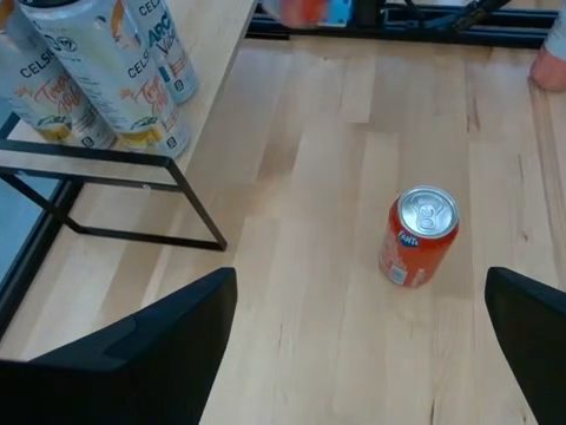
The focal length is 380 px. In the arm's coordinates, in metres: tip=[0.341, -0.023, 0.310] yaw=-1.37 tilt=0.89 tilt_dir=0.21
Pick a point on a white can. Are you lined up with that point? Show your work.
White can: at (86, 27)
Spot straight below the gripper: (341, 400)
Gap right in the picture ≈ -0.154 m
Gap up in the picture ≈ 0.177 m
Picture right, in the arm's axes = (cos(yaw), sin(yaw)) = (cos(-1.37), sin(-1.37)) = (0.199, -0.980)
Picture up, in the arm's axes = (-sin(yaw), cos(yaw)) = (0.980, 0.199)
Move = gap right × picture right + gap up × picture up = -0.154 × (0.199, -0.980) + 0.177 × (0.980, 0.199) = (0.143, 0.186) m
Target = tip + move = (0.341, -0.023) + (0.143, 0.186) = (0.484, 0.163) m
Distance to move = √(0.143² + 0.186²) = 0.235 m
Lined up (within 0.02 m)? 0.235 ≥ 0.02, so no
